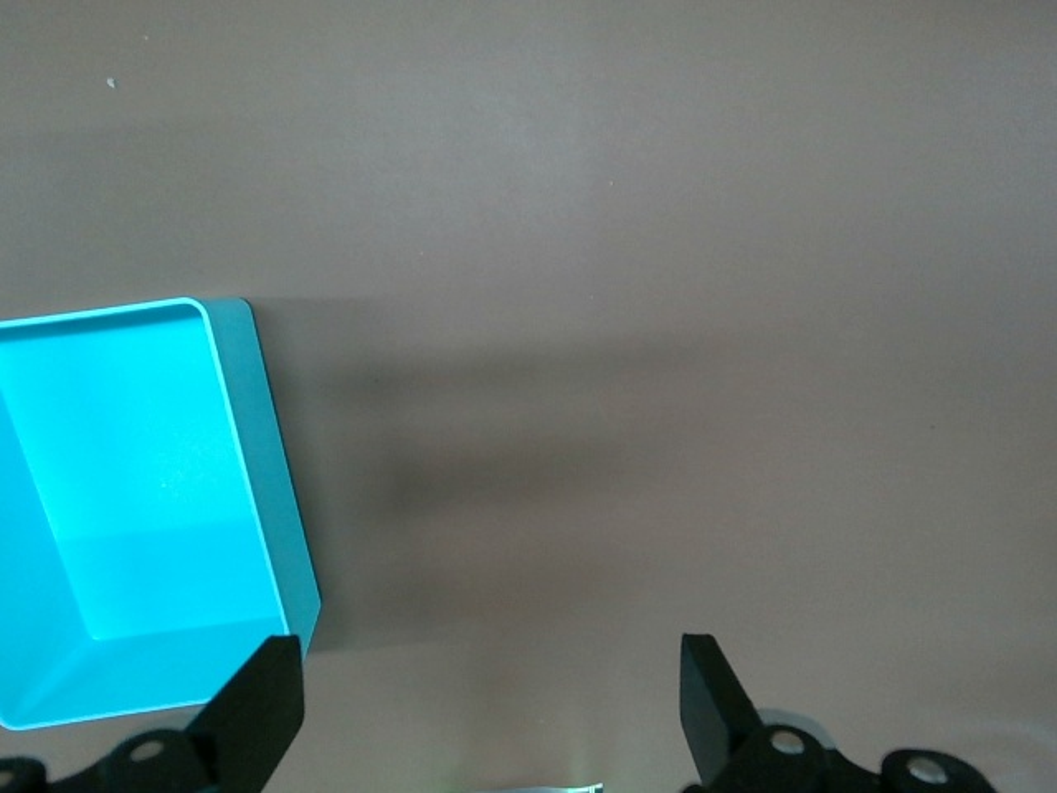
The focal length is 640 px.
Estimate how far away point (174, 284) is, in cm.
52.3
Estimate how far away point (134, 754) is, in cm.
10.2
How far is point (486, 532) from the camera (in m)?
0.596
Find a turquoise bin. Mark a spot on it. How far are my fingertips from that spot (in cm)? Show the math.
Where the fingertips would meet: at (493, 645), depth ≈ 16.4 cm
Turquoise bin: at (156, 560), depth ≈ 58.7 cm
Forward = object depth - fingertip depth = 58.7 - 16.4 = 42.3 cm
Right of the fingertips ≈ -33.9 cm
Down from the fingertips ≈ 8.3 cm
Straight-line distance = sqrt(forward^2 + right^2 + down^2) = sqrt(42.3^2 + (-33.9)^2 + 8.3^2) = 54.8 cm
